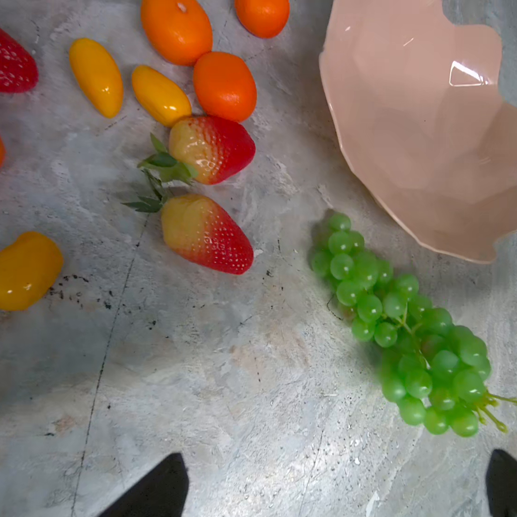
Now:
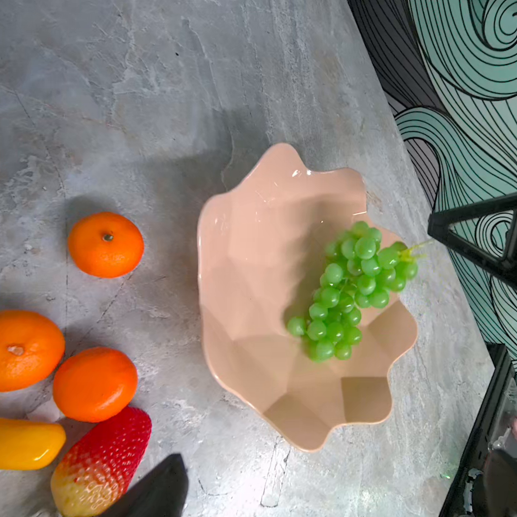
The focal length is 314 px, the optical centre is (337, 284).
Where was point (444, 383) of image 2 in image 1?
out of view
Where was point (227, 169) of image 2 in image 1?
hidden
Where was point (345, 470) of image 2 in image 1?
hidden
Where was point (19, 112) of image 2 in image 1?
out of view
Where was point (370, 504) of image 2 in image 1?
hidden
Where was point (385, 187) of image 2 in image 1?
out of view
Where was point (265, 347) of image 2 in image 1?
[367, 160]
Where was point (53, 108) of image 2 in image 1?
out of view
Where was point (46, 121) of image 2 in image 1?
out of view
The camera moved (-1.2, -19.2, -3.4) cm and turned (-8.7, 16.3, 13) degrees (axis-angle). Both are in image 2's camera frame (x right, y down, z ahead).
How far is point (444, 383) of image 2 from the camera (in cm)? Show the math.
Same point in image 1: out of view, so can't triangulate
Depth by eye ~ 49.9 cm
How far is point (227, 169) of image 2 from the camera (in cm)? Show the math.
Same point in image 1: hidden, so can't triangulate
Depth by eye ~ 30.5 cm
